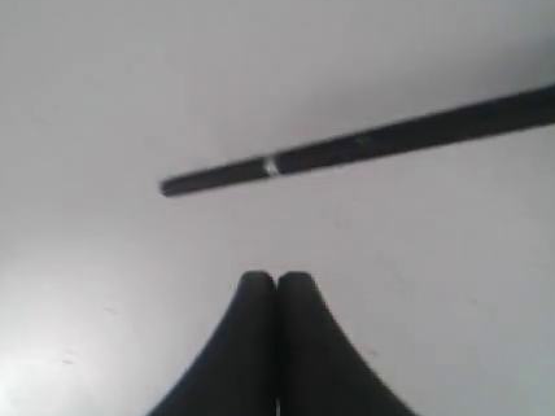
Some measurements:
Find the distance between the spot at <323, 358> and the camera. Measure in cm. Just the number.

8.8

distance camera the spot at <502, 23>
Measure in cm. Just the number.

19.7

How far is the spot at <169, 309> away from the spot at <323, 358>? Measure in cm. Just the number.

23.0

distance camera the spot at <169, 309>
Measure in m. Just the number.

0.309

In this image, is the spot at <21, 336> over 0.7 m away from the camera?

No.

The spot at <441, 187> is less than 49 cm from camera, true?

Yes.

